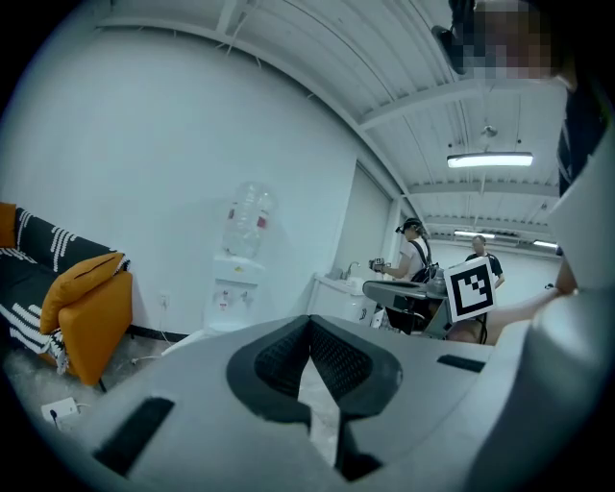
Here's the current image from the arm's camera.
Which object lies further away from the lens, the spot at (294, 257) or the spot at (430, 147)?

The spot at (430, 147)

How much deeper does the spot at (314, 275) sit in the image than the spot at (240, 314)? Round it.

0.8 m

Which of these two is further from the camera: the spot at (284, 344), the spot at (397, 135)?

The spot at (397, 135)

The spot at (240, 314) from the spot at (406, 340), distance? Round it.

0.9 m

